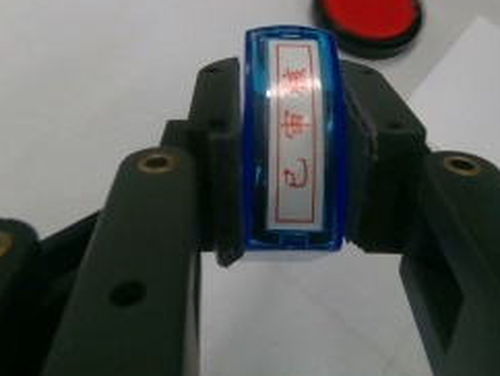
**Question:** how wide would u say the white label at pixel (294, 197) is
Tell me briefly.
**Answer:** About 1.2 cm across.

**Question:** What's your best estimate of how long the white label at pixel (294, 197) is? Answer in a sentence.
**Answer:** I'd put the white label at pixel (294, 197) at 4.5 cm.

